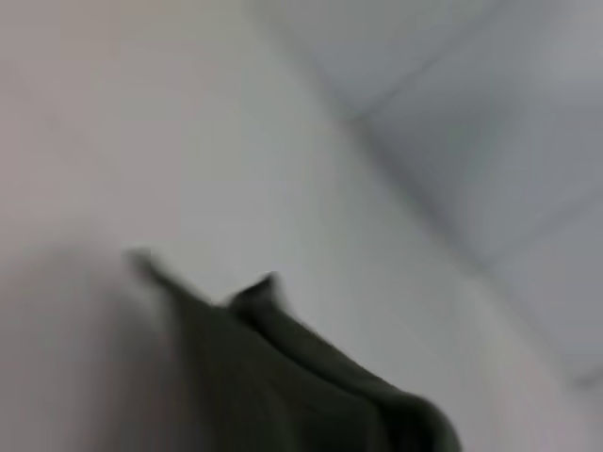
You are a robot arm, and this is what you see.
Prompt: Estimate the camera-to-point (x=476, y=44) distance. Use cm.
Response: 84.6

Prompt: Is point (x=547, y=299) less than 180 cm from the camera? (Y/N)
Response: Y

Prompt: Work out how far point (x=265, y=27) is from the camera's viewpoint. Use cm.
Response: 84.1

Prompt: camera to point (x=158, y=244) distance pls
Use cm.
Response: 34.8

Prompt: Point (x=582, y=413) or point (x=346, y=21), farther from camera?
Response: point (x=582, y=413)

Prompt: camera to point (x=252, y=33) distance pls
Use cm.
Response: 77.0

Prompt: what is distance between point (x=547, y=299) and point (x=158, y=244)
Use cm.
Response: 93.5

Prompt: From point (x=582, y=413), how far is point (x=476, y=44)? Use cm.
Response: 65.8

